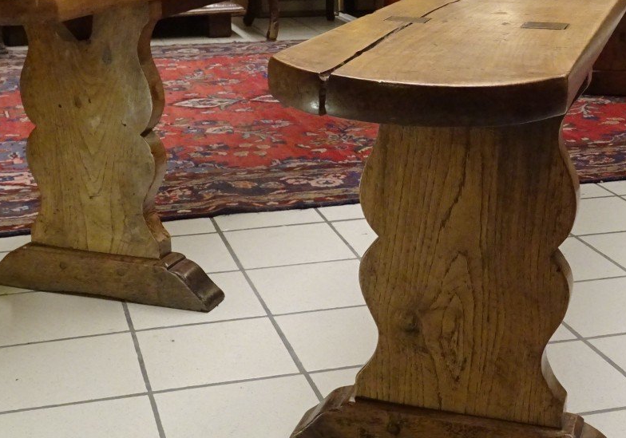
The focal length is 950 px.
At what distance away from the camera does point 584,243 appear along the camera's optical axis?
2.30 metres

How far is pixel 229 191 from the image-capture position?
264 centimetres

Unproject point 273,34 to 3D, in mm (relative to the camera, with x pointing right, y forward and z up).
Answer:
(-199, 4792, 929)

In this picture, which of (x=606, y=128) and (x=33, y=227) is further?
(x=606, y=128)

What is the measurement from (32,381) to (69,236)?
421 mm

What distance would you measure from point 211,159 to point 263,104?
0.71 metres

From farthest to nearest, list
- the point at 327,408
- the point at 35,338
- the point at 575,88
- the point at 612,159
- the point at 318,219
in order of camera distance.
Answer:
the point at 612,159 → the point at 318,219 → the point at 35,338 → the point at 327,408 → the point at 575,88

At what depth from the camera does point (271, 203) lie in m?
2.55

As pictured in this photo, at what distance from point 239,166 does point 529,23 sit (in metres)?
1.58

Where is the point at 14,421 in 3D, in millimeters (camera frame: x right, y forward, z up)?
(-487, 1562, -331)

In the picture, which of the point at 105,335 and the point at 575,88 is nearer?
the point at 575,88

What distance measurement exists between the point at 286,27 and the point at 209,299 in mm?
3482

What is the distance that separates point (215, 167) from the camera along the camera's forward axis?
284 cm

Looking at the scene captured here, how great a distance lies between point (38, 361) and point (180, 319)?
294 millimetres

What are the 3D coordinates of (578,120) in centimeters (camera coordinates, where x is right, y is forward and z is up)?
(93, 332, 35)

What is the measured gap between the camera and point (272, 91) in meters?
1.16

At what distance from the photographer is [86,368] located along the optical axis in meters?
1.72

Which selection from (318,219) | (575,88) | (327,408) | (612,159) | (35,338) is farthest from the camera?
(612,159)

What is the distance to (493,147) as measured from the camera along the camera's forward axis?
1.29 meters

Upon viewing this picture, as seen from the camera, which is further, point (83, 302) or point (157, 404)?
point (83, 302)

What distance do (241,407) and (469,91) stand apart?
799 millimetres

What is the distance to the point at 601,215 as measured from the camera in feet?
8.13

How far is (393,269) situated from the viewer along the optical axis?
54.2 inches
